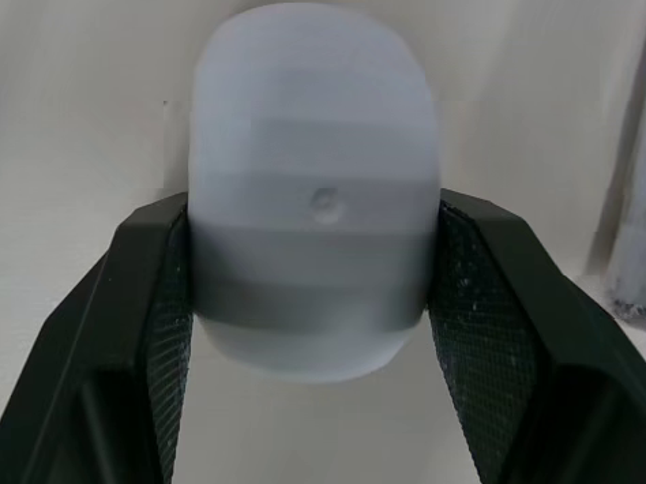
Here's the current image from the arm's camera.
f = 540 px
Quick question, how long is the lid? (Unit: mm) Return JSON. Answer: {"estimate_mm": 60}
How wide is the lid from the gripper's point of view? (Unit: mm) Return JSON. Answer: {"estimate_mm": 39}
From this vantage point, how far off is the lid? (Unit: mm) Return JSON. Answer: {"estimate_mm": 80}
